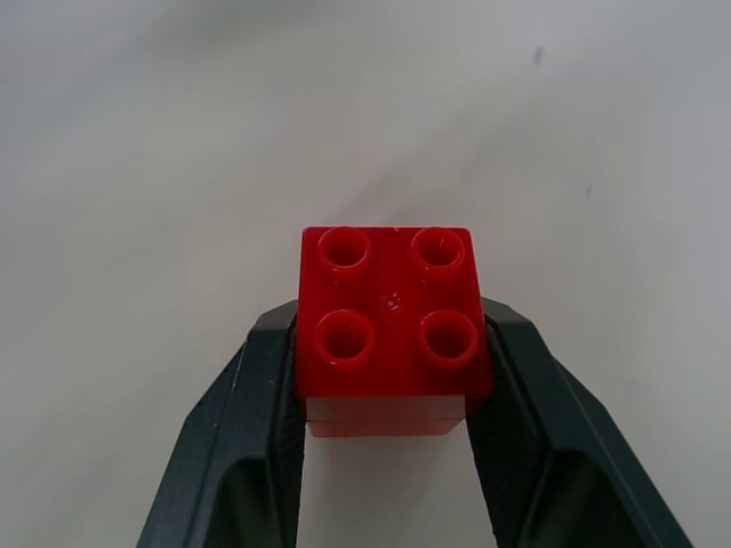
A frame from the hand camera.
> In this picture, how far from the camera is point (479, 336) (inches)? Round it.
About 3 inches
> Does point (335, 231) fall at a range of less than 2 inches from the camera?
No
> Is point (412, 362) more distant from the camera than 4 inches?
No
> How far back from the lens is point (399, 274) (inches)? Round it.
About 3 inches
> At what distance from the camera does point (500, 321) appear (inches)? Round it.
About 3 inches
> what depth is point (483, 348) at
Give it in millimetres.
About 73 millimetres
